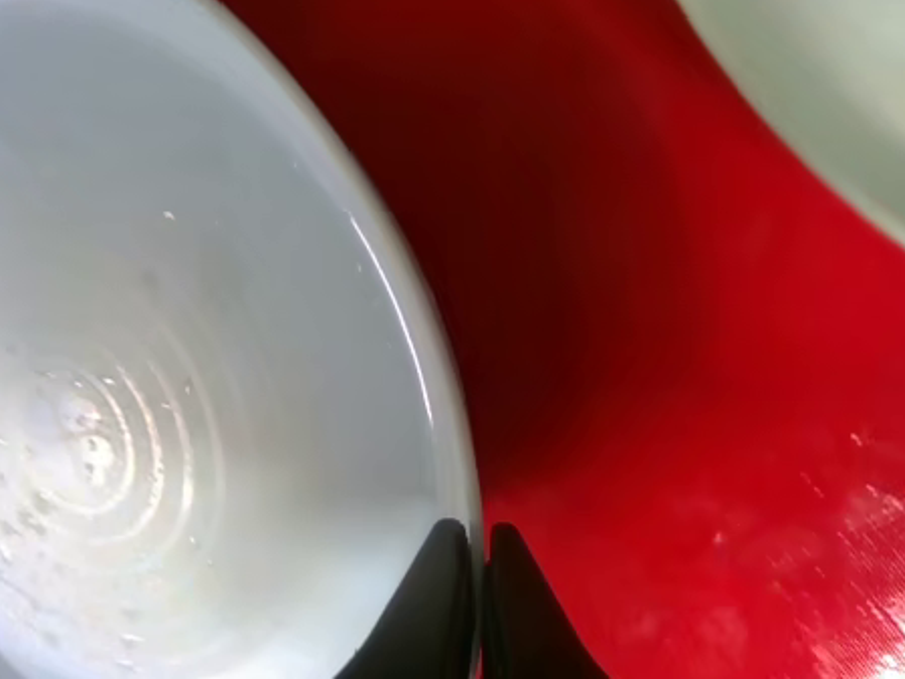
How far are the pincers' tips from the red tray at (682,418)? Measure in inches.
1.5
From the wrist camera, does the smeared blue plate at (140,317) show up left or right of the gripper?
left
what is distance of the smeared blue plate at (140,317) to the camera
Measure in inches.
4.9
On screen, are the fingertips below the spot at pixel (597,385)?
yes
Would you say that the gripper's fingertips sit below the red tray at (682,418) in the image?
yes
